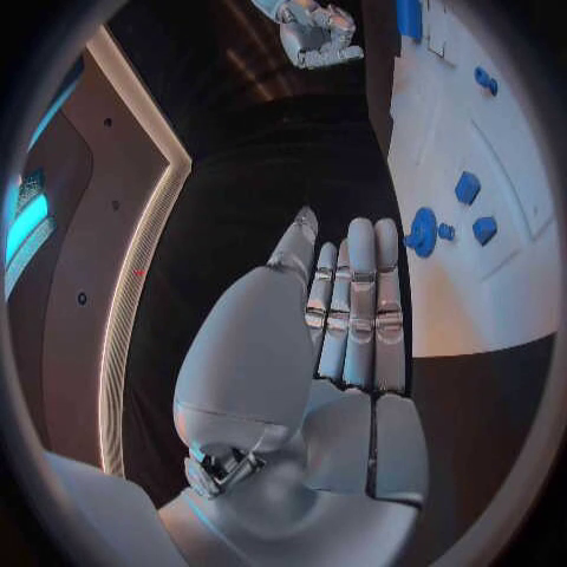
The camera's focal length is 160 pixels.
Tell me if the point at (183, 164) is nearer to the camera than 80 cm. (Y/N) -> N
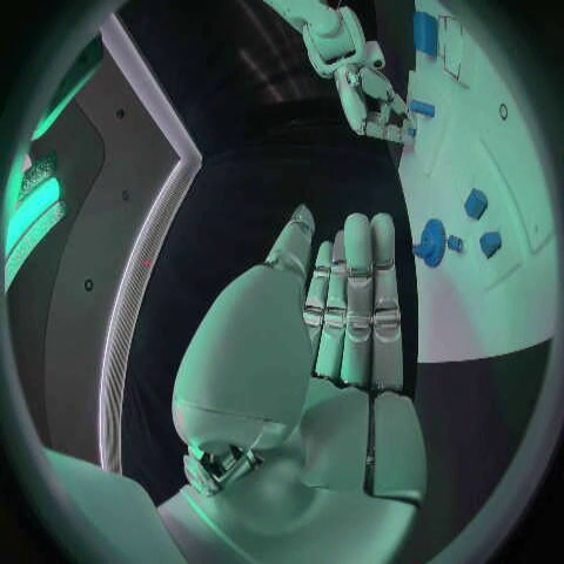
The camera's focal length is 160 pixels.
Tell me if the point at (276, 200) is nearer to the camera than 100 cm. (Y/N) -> Y
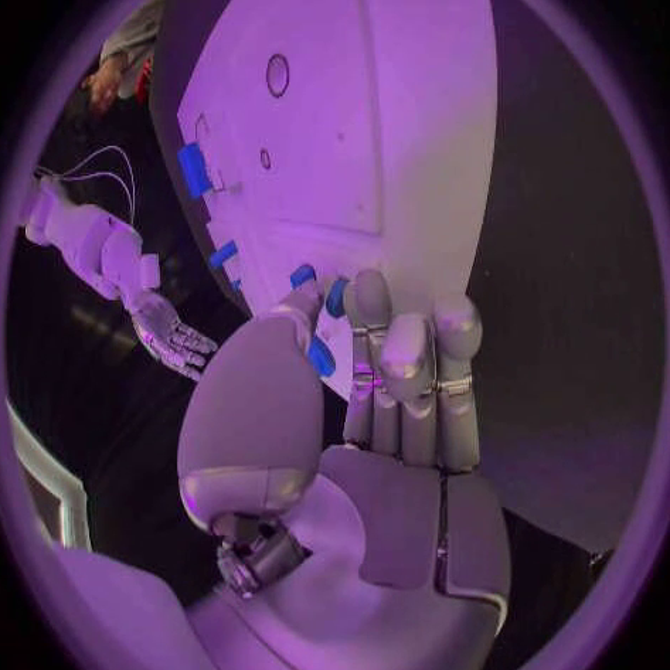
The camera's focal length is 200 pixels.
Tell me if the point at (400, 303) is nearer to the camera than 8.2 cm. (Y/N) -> N
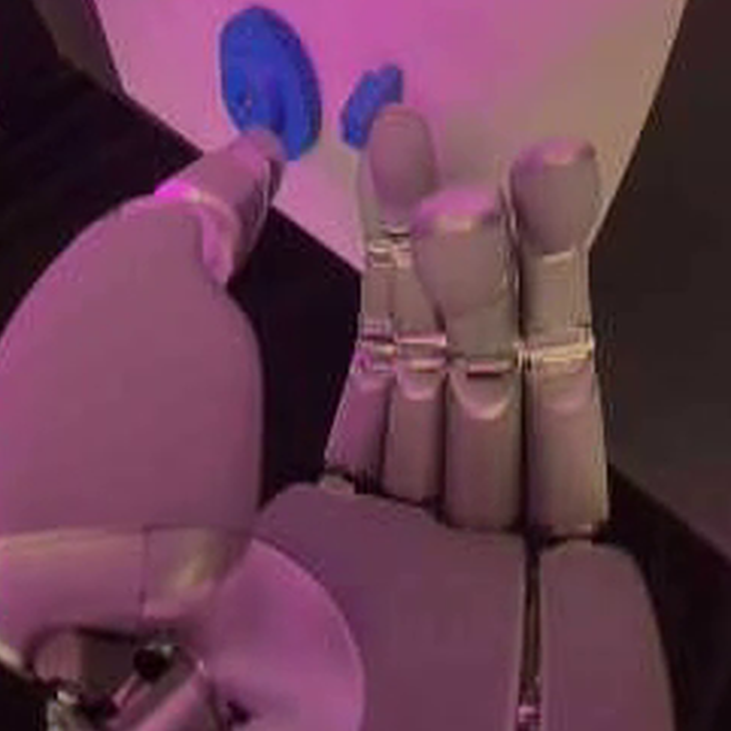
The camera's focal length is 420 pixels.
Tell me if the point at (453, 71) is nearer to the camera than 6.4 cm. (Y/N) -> N
